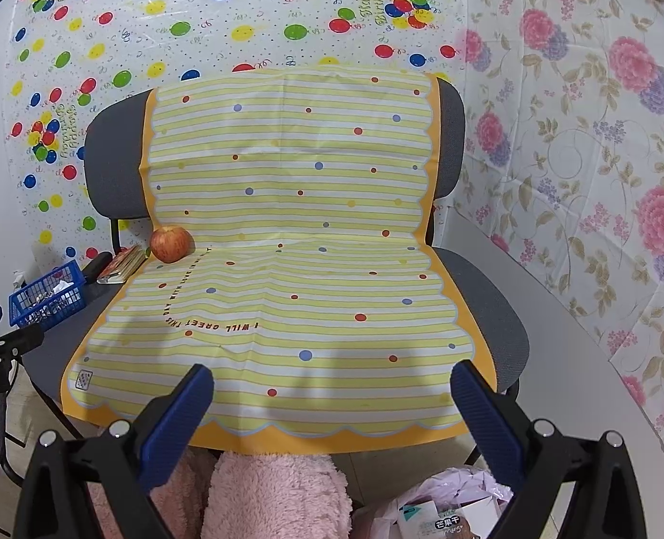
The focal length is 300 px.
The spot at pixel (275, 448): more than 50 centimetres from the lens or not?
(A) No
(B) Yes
A
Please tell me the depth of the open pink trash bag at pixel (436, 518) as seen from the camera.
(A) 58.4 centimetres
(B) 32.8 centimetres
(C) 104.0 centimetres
B
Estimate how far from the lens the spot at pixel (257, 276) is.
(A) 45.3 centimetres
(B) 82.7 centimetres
A
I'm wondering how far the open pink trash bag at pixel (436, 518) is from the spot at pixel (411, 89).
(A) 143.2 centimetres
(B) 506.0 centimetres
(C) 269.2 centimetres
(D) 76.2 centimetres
D
